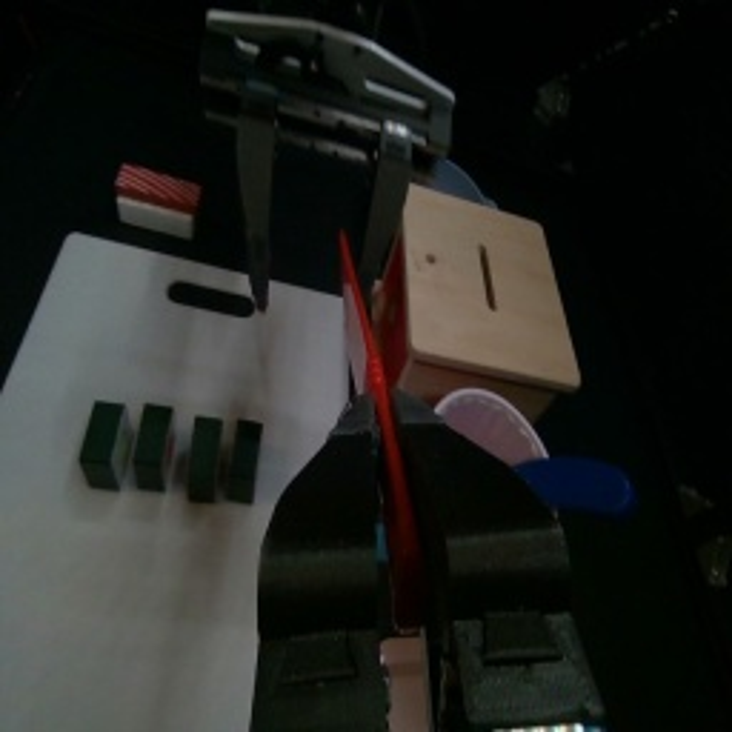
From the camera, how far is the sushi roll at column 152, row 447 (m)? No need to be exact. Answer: Approx. 0.33 meters.
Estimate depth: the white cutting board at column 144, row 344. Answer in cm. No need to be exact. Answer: Approx. 40 centimeters.
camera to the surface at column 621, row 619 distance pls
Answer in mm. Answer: Approx. 417 millimeters.
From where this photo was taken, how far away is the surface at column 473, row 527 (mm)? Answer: Approx. 76 millimeters.
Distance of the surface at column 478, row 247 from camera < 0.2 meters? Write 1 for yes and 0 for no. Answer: 0
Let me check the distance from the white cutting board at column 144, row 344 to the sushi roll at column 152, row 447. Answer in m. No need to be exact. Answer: Approx. 0.11 meters.
